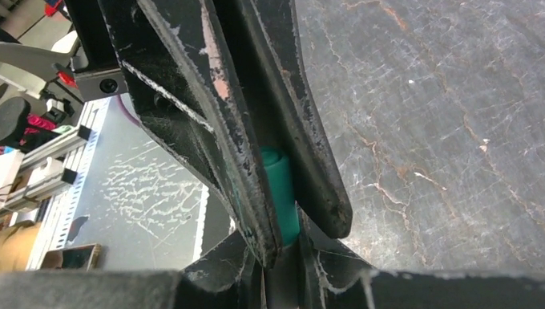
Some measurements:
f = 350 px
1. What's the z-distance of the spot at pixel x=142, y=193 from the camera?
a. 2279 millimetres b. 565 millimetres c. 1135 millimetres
b
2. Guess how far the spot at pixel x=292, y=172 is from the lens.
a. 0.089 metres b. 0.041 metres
a
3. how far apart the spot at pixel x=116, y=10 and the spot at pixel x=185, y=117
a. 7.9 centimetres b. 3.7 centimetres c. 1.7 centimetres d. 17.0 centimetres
b
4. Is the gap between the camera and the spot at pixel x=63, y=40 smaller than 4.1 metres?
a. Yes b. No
a
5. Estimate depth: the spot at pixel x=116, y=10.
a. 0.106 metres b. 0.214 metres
a
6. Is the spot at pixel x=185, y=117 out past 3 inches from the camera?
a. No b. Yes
b
